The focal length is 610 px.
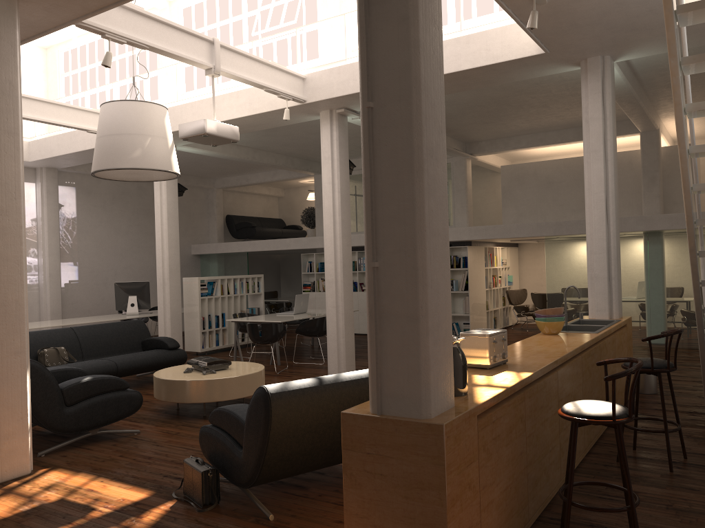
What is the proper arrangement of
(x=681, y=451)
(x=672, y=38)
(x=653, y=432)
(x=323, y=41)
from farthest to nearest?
1. (x=323, y=41)
2. (x=681, y=451)
3. (x=653, y=432)
4. (x=672, y=38)

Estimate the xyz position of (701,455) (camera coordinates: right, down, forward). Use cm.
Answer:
(358, 197, 626)

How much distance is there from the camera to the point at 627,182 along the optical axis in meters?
15.1

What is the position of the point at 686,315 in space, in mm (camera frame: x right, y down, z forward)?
(7392, 1152, 13530)

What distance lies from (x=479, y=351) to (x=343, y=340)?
651 cm

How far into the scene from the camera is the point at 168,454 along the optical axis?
22.5 feet

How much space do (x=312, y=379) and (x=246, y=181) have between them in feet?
55.0

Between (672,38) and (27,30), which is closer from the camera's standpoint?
(672,38)

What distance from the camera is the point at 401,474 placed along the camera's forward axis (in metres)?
3.52

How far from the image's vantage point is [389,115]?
11.7 feet

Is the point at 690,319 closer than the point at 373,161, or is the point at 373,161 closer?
the point at 373,161

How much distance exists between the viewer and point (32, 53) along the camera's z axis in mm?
16689

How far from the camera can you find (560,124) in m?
14.8

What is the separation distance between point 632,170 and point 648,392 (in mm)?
7696

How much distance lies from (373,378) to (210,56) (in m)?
6.85

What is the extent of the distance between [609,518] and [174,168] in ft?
25.7

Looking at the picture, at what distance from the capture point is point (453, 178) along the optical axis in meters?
17.0

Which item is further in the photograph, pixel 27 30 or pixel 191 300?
pixel 191 300

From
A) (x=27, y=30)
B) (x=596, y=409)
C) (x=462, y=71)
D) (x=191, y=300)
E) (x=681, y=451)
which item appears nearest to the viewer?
(x=596, y=409)

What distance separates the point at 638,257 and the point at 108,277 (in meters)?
14.7

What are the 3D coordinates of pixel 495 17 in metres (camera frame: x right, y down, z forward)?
(2.36, -4.08, 10.10)

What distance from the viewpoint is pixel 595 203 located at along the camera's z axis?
8914mm

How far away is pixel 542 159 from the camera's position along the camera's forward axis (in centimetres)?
1956
